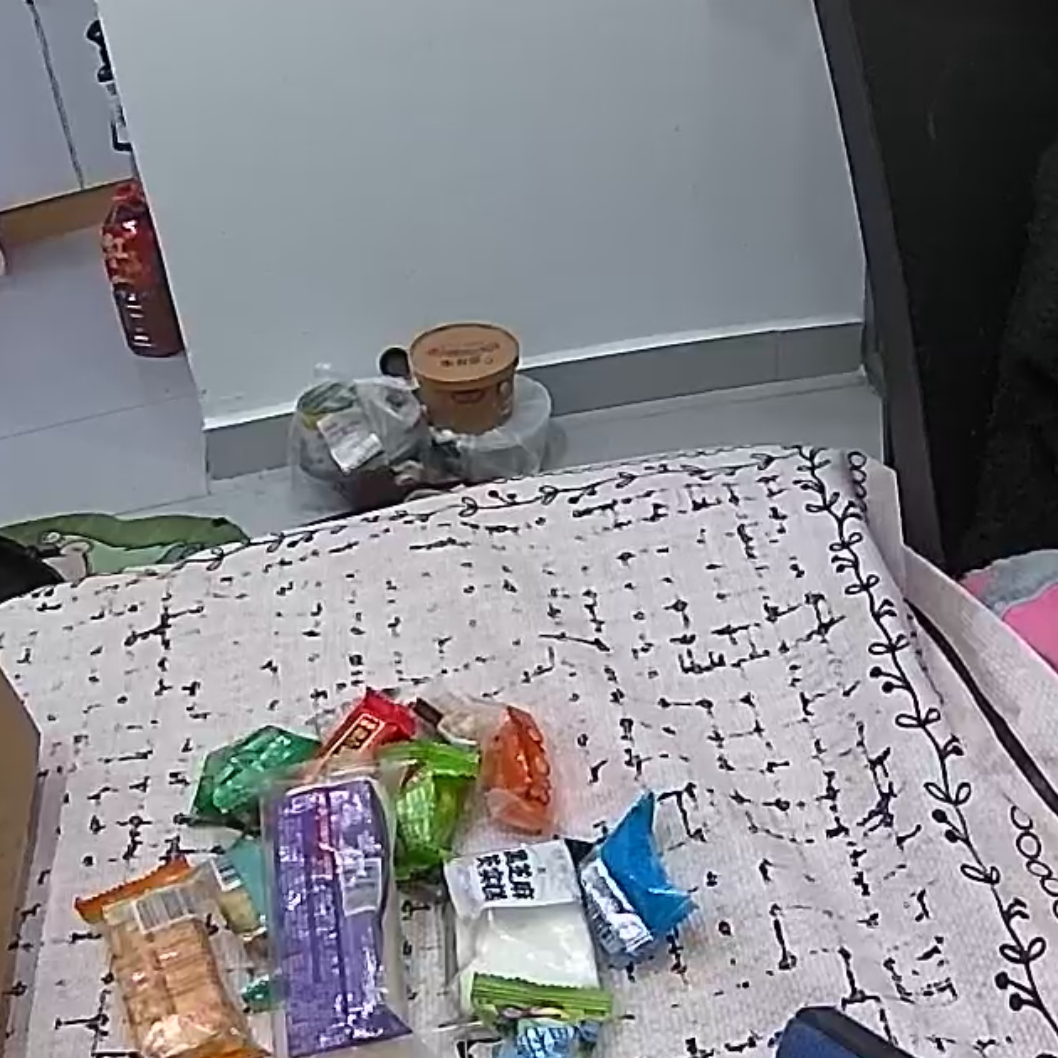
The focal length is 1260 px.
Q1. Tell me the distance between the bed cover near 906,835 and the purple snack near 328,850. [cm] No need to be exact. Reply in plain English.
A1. The distance from the bed cover near 906,835 to the purple snack near 328,850 is 21 cm.

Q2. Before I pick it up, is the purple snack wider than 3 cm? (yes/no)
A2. yes

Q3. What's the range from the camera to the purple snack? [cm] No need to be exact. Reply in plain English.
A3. The photo places the purple snack at a depth of 45 cm.

